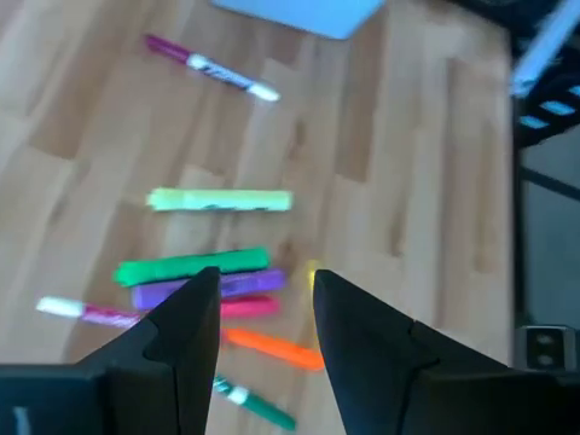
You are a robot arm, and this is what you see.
[request] which way should the gripper go, right or left, to line up with the pale green marker @ (168, 199)?
[reply] Left.
[request] To end up at the pale green marker @ (168, 199), should the orange marker @ (302, 357) be nudged left or right?
[reply] Left.
[request] On the screen, which way vertically is the orange marker @ (302, 357) from the pale green marker @ (168, 199)? Up or down?
[reply] Down.
